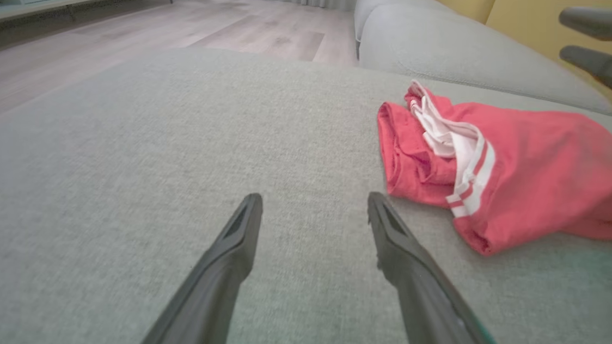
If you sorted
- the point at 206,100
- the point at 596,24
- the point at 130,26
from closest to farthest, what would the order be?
1. the point at 596,24
2. the point at 206,100
3. the point at 130,26

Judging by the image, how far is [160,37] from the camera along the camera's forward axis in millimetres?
1653

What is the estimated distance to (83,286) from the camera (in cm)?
13.0

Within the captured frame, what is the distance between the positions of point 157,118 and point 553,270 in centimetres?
31.2

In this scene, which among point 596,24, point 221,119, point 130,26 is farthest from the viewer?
point 130,26

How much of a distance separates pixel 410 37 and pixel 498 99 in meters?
0.476

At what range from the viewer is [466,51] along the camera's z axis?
644 mm

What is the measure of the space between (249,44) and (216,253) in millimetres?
1883

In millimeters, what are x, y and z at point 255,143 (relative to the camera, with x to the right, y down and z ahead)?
(-41, -22, 216)

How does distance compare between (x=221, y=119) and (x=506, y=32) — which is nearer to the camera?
(x=221, y=119)

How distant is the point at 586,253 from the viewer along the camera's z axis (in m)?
0.160

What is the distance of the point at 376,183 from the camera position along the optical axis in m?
0.191

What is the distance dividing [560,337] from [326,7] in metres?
3.747

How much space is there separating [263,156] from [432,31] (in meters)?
0.826

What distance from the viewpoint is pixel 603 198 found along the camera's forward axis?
0.150 metres

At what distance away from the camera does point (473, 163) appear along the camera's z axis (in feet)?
0.535

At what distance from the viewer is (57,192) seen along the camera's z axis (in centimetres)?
16.9

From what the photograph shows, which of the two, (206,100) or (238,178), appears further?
(206,100)

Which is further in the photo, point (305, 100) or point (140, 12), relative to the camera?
point (140, 12)

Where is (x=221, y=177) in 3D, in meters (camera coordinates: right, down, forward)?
(-0.059, 0.004, 0.187)

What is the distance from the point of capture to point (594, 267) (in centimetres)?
15.3

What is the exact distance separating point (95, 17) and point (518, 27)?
100.17 inches

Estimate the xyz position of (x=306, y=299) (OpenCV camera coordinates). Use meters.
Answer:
(0.000, 0.065, 0.133)
